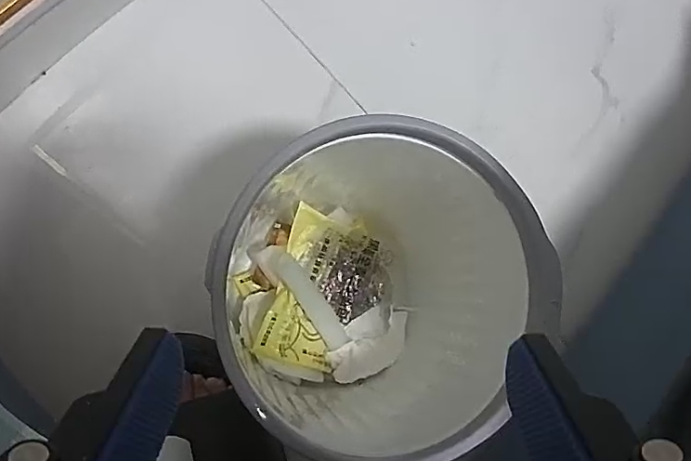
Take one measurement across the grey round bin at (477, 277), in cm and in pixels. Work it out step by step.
Actual size ≈ 20.6 cm
Opposite edges: (289, 446), (472, 142)
Size in pixels = √((472 − 289)² + (446 − 142)²) = 355 px
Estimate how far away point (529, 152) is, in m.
0.575
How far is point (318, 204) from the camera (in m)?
0.480
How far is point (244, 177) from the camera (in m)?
0.509
